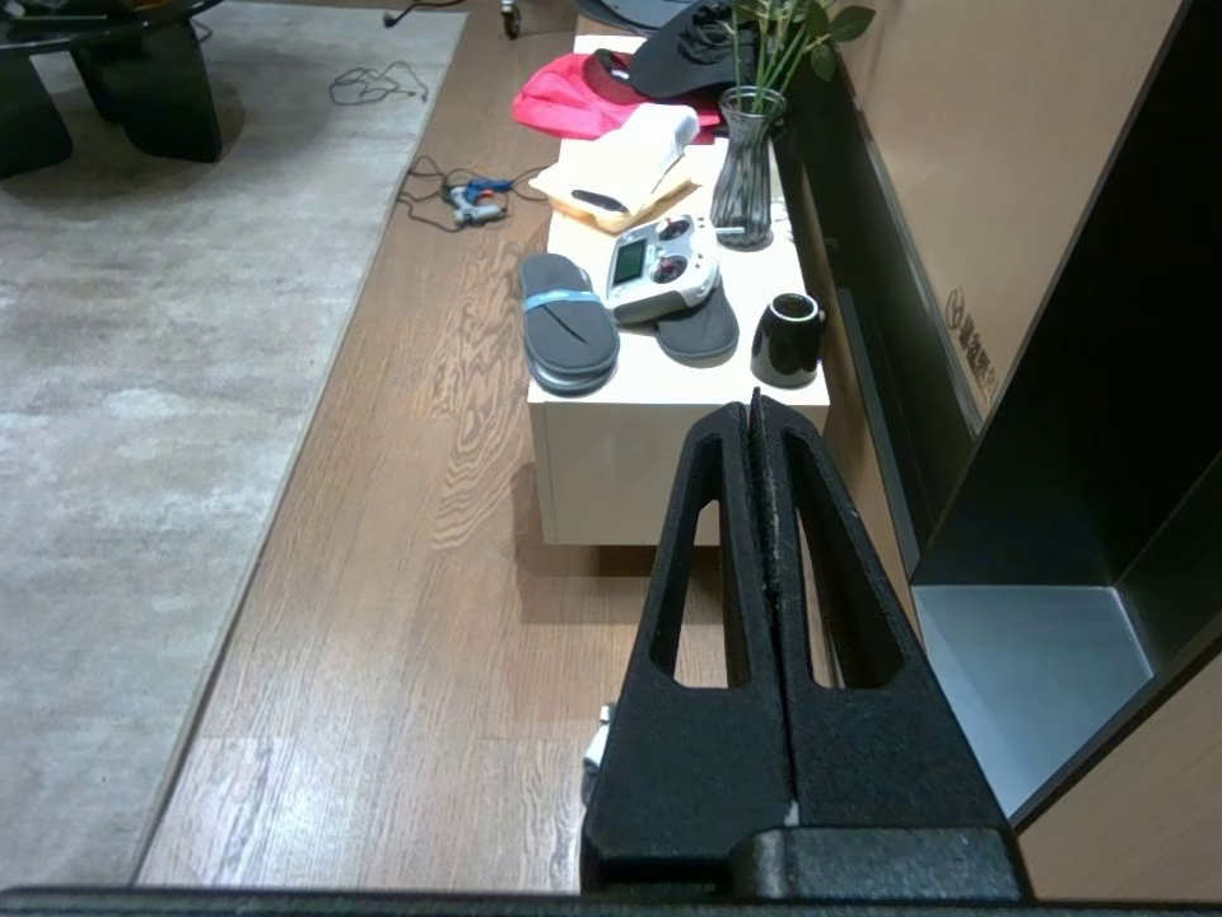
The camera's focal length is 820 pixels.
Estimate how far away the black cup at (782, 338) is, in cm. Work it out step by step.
Physical span ≈ 8.3 cm
Opposite edges: (755, 334), (820, 345)
Span in the image = √((820 - 755)² + (345 - 334)²) = 66 px
Distance = focal length × physical span / span in the image = 820 × 8.3 / 66 = 103.1 cm
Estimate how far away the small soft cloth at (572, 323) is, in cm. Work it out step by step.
Physical span ≈ 11.4 cm
Opposite edges: (523, 326), (612, 322)
Span in the image = √((612 - 523)² + (326 - 322)²) = 89 px
Distance = focal length × physical span / span in the image = 820 × 11.4 / 89 = 105.0 cm
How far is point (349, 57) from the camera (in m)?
2.545
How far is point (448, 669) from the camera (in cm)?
119.6
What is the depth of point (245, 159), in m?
2.112
